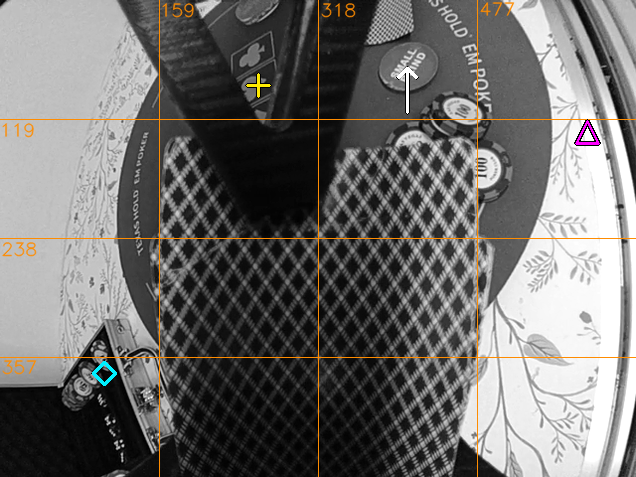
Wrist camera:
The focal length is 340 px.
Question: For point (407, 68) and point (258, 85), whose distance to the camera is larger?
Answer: Point (258, 85).

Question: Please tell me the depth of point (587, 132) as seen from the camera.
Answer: 16.4 centimeters.

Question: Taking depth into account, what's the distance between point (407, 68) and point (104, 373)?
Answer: 46.2 centimeters.

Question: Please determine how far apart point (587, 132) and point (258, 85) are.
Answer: 28.0 centimeters.

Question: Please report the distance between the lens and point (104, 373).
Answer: 34.4 centimeters.

